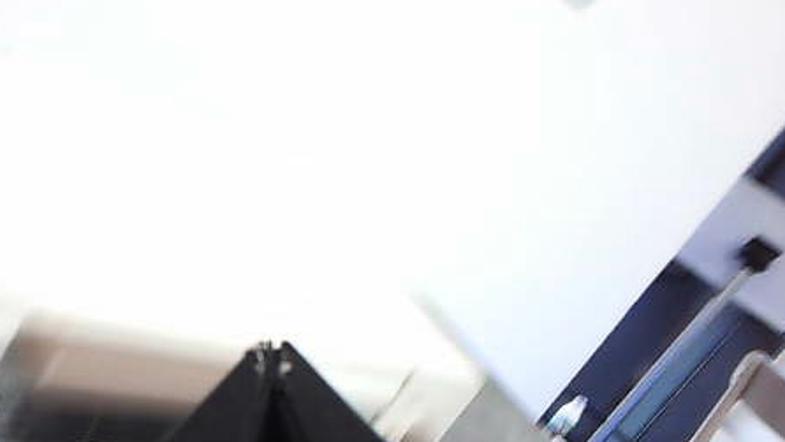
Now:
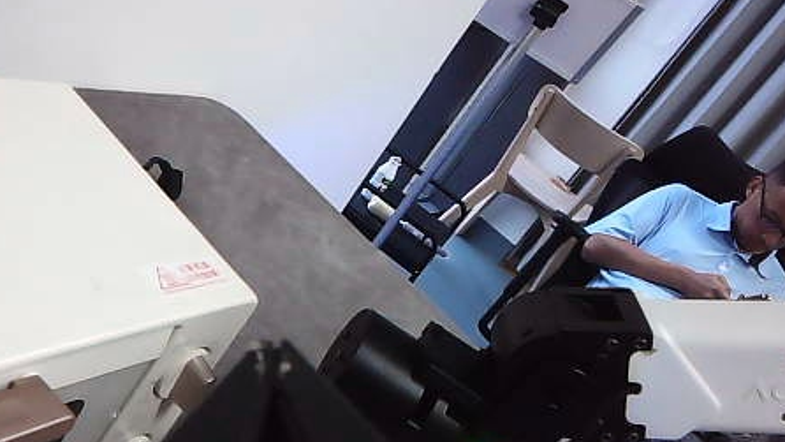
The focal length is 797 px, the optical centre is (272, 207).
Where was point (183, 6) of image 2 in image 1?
[394, 188]
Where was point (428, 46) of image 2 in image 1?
[627, 273]
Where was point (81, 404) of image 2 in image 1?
hidden
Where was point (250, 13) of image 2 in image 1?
[453, 206]
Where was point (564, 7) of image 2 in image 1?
[778, 252]
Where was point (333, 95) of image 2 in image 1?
[524, 306]
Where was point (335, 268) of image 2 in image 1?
out of view
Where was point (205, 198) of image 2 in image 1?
hidden
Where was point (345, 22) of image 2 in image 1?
[544, 231]
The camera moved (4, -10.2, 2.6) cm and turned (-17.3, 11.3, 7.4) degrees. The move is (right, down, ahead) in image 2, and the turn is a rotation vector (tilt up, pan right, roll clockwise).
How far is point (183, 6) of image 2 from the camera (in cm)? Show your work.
Match in image 1: (394, 188)
Lens distortion: small
Without the rotation = (394, 188) rotated by (17.3, -11.3, -7.4) degrees = (218, -67)
Disparity in y = -67 - 6 = -73 px
Pixels from centre = -67 - 207 = -274 px
Depth = (focal length * move down - pixels from centre * move ahead) / disparity = (797 * (-10.2) - (-274) * 2.6) / (-73) = (-8129.4 - (-712.4)) / (-73) = -7417 / (-73) = 101.6 cm
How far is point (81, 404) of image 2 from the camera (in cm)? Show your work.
Match in image 1: hidden, so can't triangulate
Estimated depth: about 37.9 cm
